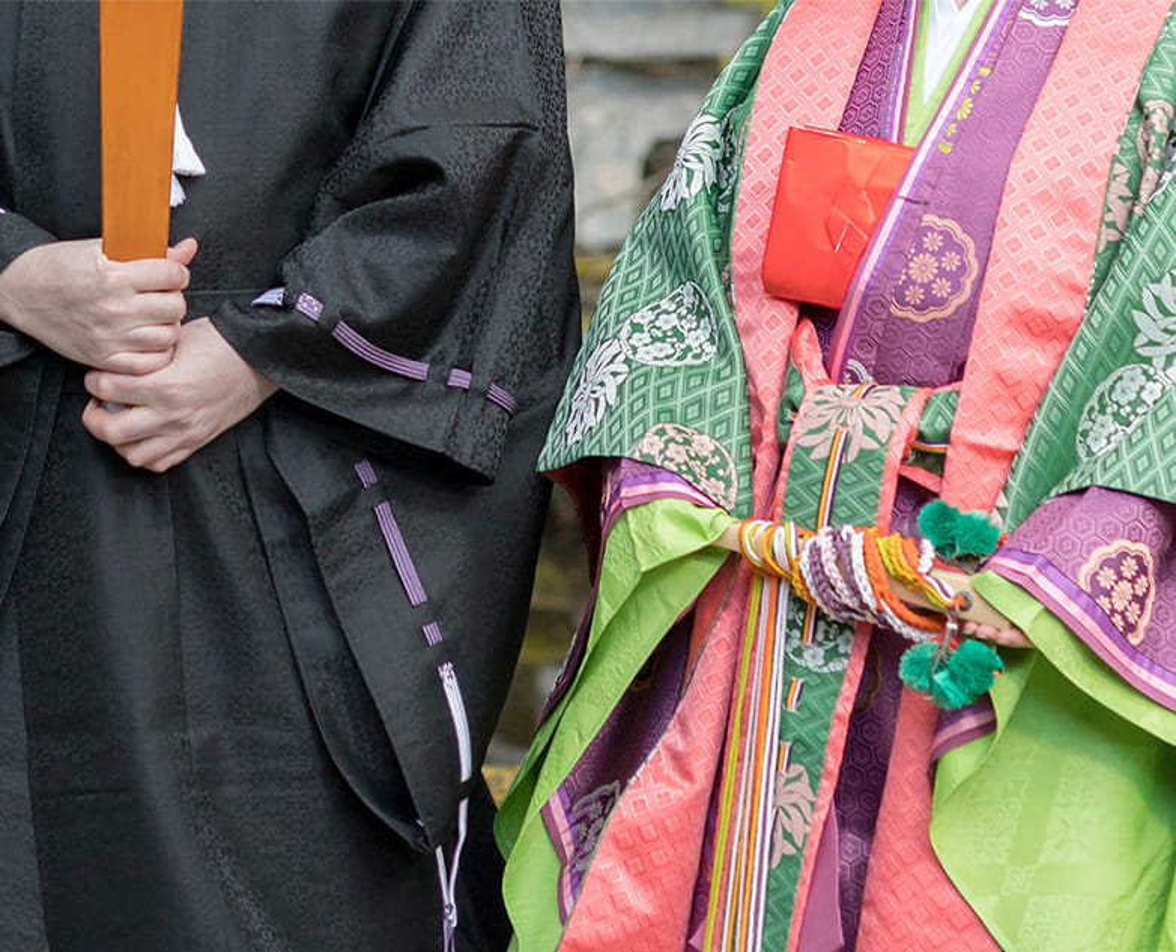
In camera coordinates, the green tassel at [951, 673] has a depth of 1.93 meters.
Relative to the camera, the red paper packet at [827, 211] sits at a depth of 2.05 meters.
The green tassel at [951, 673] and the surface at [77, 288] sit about 0.84 meters from each other.
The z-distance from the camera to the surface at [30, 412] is 2.19 meters.
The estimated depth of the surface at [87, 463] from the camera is 2.20 meters.
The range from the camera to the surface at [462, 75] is 2.22 meters.
